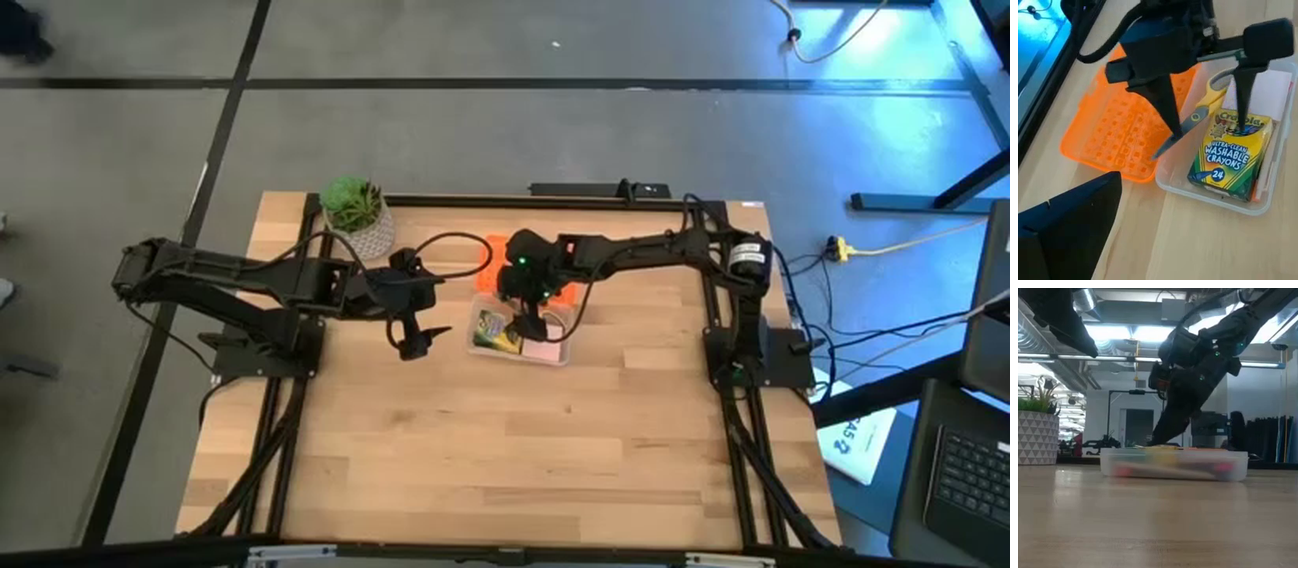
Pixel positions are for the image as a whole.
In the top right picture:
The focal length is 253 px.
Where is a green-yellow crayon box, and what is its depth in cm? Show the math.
Position in the image: (1229, 155)
Opposite edges: (1203, 140), (1262, 161)
Apparent span = √((1262 − 1203)² + (161 − 140)²) = 63 px
True span ≈ 7.3 cm
Depth = focal length × true span / apparent span = 253 × 7.3 / 63 = 29.3 cm
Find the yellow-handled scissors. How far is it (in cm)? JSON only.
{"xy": [1201, 105], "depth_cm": 33.2}
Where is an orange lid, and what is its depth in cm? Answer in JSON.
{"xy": [1115, 128], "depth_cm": 36.8}
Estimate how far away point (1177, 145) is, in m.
0.345
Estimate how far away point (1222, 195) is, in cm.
30.5
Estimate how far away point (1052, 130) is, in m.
0.402
